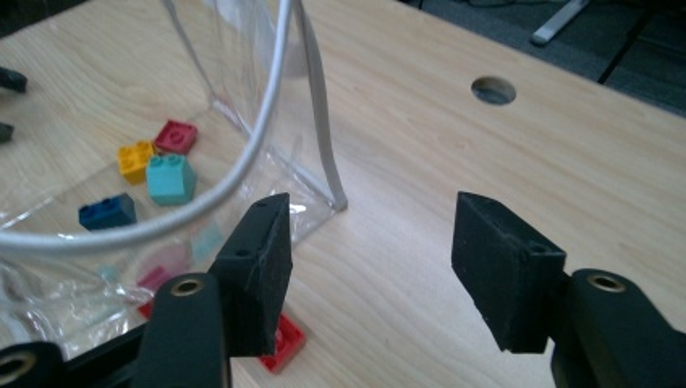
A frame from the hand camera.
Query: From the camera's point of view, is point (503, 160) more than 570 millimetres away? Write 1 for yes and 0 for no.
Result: 0
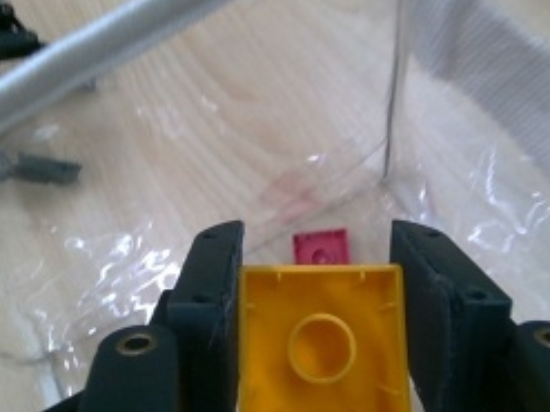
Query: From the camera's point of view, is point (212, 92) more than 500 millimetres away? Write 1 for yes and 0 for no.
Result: 0
